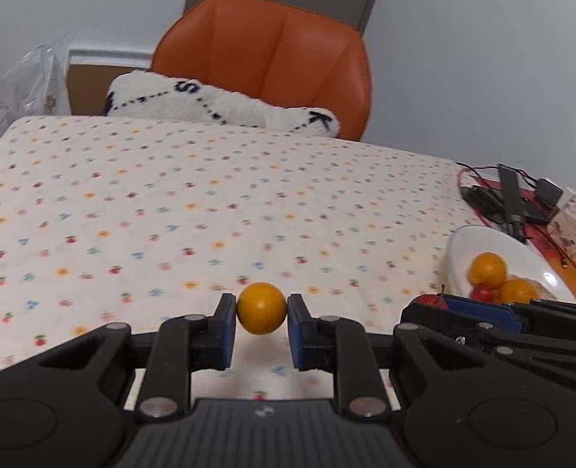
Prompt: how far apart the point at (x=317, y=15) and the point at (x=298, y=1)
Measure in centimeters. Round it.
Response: 88

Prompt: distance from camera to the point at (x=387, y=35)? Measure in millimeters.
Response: 1432

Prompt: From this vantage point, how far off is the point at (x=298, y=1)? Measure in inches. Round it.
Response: 55

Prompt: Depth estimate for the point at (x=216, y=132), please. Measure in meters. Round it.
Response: 0.42

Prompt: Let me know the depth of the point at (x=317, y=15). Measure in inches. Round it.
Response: 28

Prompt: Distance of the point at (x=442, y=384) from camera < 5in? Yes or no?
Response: Yes

